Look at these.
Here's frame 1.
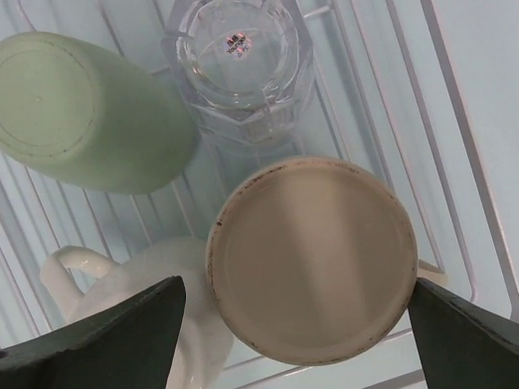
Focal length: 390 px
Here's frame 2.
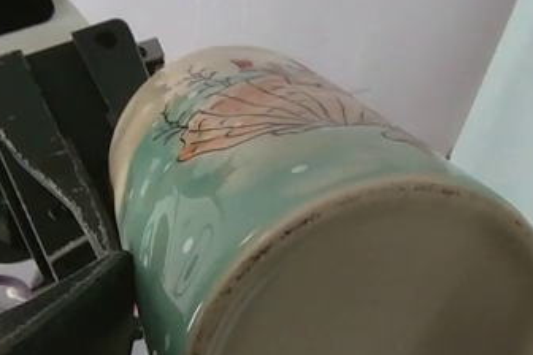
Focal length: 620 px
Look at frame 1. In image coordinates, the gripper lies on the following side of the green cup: right.
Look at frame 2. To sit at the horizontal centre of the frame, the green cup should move left.
